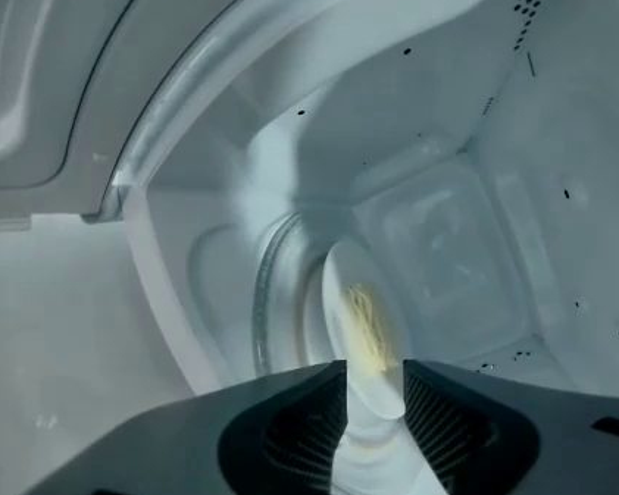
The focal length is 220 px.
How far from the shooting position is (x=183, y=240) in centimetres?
9.2

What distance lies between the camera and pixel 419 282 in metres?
0.259

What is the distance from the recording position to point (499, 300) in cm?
20.8

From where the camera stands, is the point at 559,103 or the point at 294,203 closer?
the point at 559,103

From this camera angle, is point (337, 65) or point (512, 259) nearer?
point (337, 65)

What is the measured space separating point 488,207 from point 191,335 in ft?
0.962

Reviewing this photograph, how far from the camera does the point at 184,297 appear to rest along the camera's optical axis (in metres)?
0.083

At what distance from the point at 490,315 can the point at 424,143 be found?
0.760 feet

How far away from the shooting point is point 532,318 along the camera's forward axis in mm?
179

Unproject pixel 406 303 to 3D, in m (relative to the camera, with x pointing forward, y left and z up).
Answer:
(0.271, -0.128, -0.076)

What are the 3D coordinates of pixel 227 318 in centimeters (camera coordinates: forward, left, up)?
(9.1, 3.5, -2.8)

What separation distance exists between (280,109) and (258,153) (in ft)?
0.105

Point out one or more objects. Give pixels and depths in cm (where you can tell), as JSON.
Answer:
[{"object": "plate", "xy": [341, 278]}, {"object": "pale back wall", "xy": [447, 235], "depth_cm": 23.6}]

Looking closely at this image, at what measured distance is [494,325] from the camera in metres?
0.212

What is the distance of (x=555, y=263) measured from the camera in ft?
0.405

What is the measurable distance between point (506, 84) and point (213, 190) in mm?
189

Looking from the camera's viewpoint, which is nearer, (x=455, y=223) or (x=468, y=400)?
(x=468, y=400)

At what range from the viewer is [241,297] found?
102 mm
